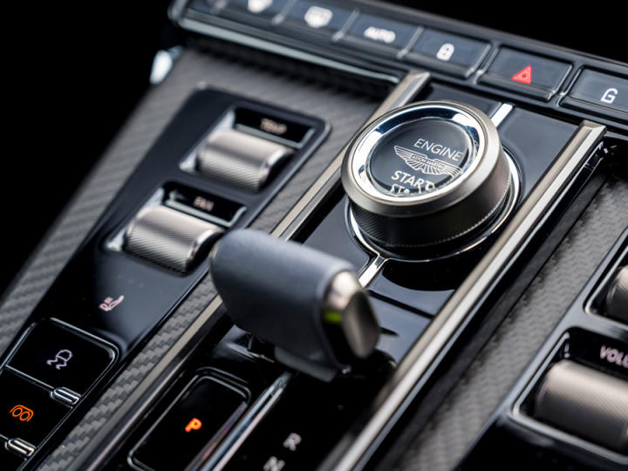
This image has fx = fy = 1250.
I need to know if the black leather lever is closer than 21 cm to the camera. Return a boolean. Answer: false
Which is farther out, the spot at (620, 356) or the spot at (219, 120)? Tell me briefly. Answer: The more distant is the spot at (219, 120).
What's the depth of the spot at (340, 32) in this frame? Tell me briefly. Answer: Approximately 51.5 cm.
